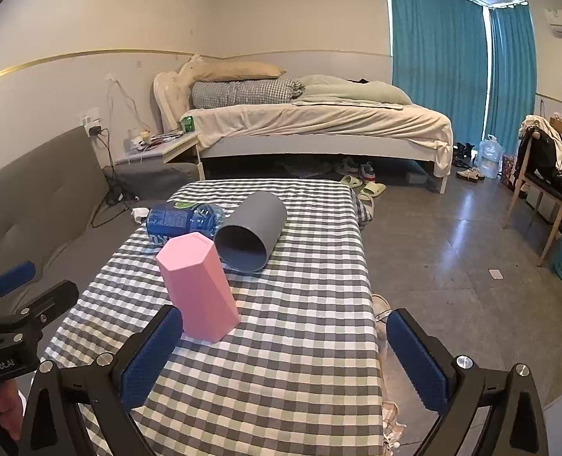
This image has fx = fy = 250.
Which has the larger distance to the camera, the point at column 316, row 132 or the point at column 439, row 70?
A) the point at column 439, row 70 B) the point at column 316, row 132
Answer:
A
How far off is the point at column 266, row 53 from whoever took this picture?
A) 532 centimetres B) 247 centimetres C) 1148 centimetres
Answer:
B
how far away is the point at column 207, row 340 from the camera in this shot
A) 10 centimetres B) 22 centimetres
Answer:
B
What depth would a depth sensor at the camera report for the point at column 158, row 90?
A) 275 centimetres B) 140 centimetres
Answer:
B
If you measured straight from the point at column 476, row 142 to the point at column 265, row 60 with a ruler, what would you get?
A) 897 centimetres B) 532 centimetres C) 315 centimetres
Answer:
C
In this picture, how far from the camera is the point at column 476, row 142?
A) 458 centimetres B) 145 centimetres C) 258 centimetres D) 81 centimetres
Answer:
C
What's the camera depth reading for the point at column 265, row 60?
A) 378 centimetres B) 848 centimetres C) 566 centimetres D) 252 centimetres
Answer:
D
